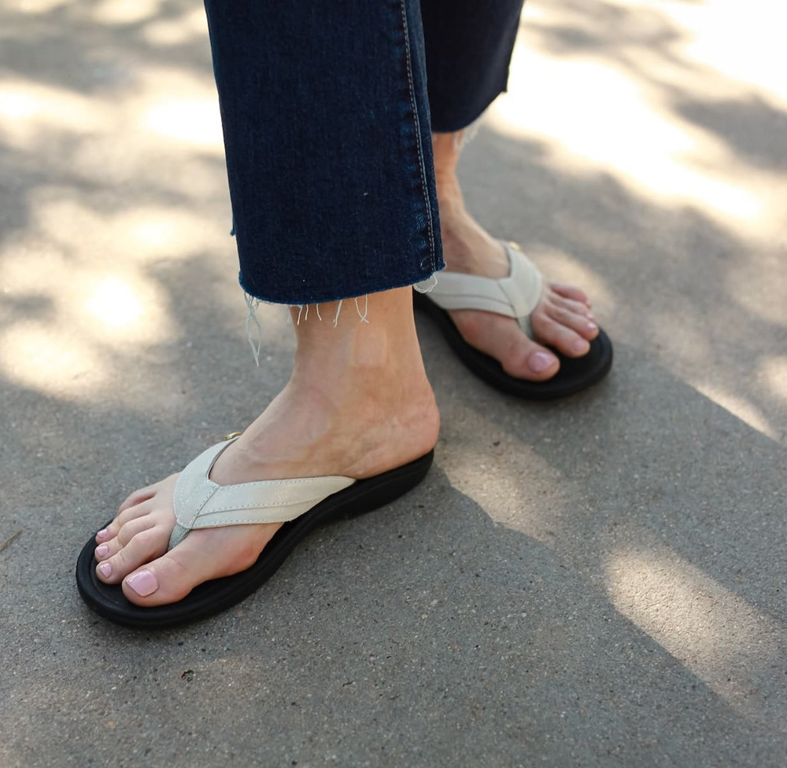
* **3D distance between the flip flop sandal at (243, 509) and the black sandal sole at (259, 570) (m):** 0.037
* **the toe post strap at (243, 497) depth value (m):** 0.807
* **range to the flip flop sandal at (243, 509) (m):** 0.804
